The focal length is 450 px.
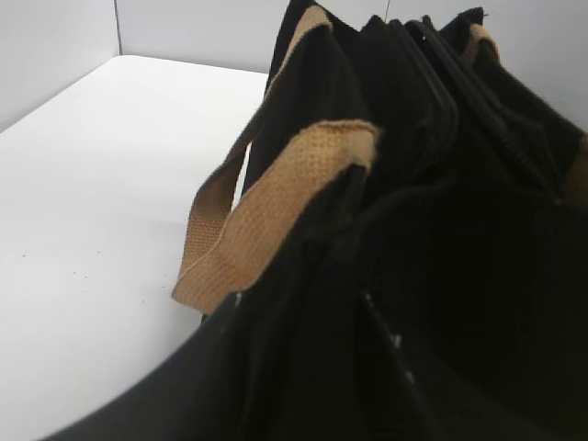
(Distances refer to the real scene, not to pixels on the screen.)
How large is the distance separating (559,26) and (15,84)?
2.156 feet

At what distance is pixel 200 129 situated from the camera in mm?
425

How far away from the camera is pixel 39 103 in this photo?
0.449 metres

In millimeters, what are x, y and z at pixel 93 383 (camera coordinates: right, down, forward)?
(-92, 80, 206)

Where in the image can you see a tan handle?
(266, 216)

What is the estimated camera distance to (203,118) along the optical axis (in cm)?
44.4

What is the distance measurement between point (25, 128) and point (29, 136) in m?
0.017

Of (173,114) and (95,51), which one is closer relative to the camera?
(173,114)

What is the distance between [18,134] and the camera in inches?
14.64

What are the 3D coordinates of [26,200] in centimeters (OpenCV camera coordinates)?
(-18.0, -0.5, 30.2)

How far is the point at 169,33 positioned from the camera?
23.62 inches

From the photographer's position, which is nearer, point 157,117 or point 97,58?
point 157,117

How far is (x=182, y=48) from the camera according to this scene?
606 millimetres

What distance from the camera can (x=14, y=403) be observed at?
193mm

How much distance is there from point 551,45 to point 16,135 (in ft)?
2.151

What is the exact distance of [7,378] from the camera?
20.1 centimetres

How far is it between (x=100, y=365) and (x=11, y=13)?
359 millimetres

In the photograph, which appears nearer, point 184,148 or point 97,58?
point 184,148
